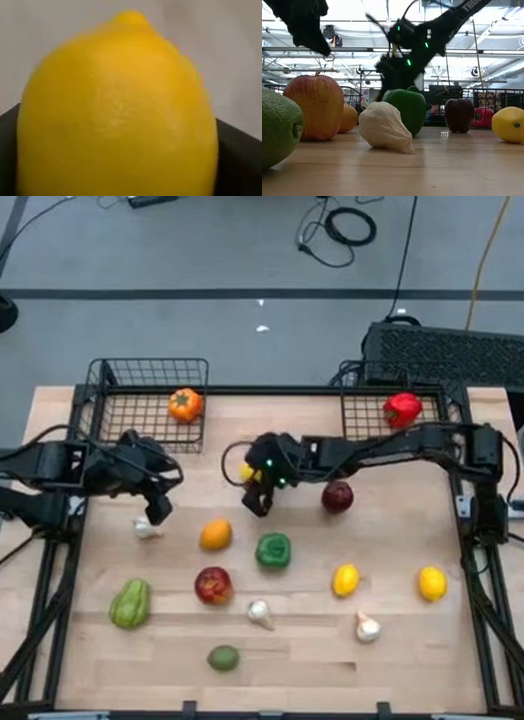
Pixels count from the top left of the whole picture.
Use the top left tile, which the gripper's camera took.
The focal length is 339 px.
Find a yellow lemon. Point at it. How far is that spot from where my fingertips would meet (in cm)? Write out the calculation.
Where the fingertips would meet: pixel (114, 118), depth ≈ 10.9 cm
Yellow lemon: pixel (116, 133), depth ≈ 6.7 cm
Ahead = object depth - fingertip depth = 6.7 - 10.9 = -4.2 cm
Right of the fingertips ≈ -0.4 cm
Down from the fingertips ≈ -0.4 cm
Distance = √(ahead² + right² + down²) = √((-4.2)² + (-0.4)² + (-0.4)²) = 4.2 cm
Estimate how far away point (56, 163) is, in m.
0.068
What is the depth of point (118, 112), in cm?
6.8
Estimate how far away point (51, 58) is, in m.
0.081
